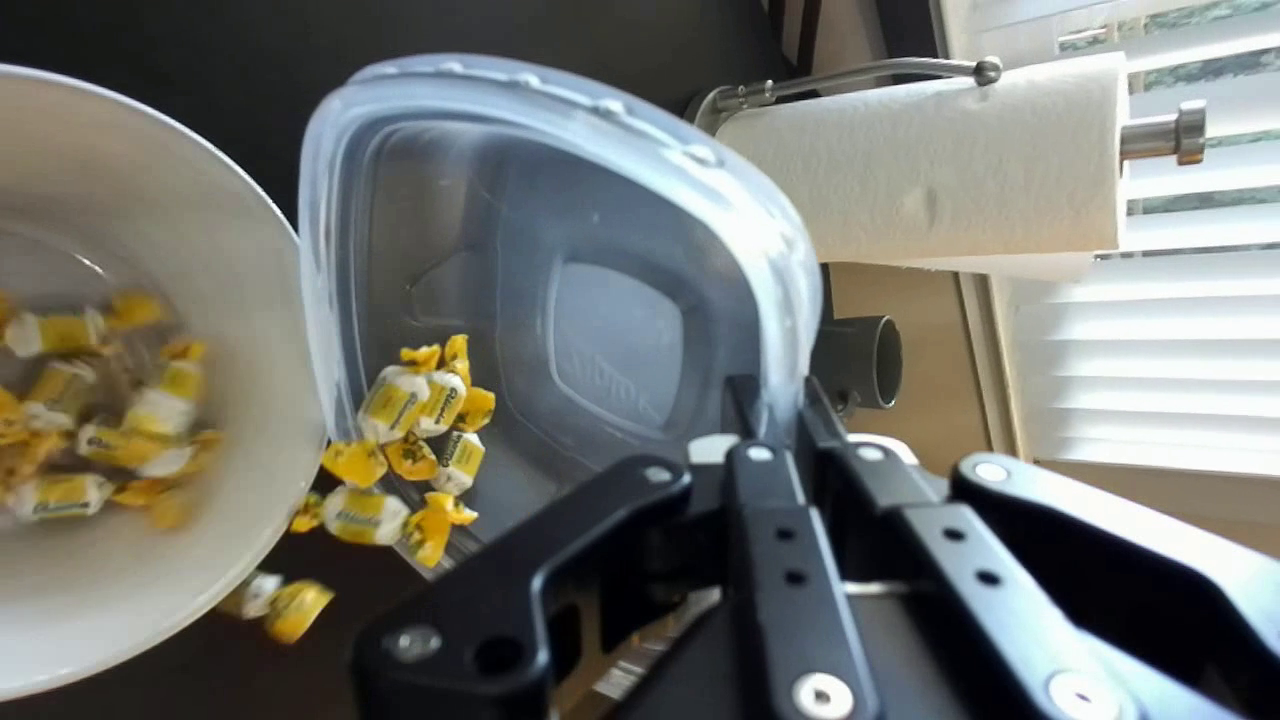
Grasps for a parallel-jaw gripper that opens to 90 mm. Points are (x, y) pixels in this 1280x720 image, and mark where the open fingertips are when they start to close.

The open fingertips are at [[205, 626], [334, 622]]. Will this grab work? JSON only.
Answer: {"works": false, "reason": "slips"}

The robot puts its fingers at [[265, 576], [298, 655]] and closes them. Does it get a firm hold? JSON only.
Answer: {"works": true}

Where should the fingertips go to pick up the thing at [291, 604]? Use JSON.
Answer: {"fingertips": [[259, 662], [327, 564]]}

